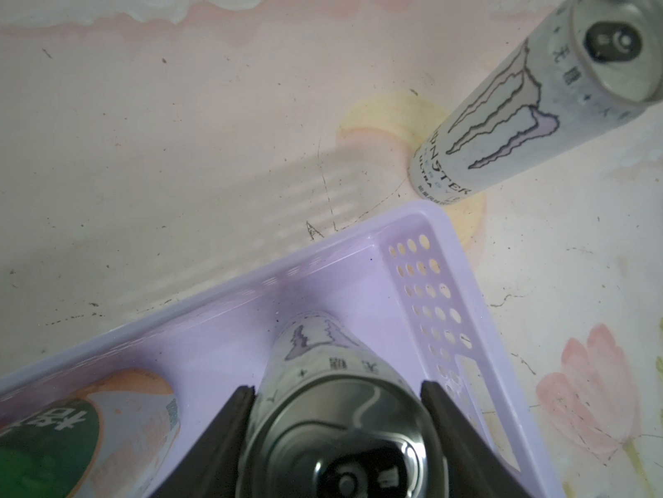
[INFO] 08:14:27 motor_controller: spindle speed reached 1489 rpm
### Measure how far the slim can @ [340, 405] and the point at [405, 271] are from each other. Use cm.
14.4

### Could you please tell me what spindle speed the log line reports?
1489 rpm

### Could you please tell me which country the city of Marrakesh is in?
Morocco

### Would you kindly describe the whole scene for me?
A gripper is holding a drink can over a plastic basket, which also contains a partly visible packaged item. Another can stands outside the basket. Everything rests on a surface with a floral pattern and some dark scratches and specks.

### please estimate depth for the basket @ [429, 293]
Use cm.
18.4

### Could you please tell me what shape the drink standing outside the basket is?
A tall cylinder

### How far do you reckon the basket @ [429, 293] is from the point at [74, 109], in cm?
28.7

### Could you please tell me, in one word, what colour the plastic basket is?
Purple

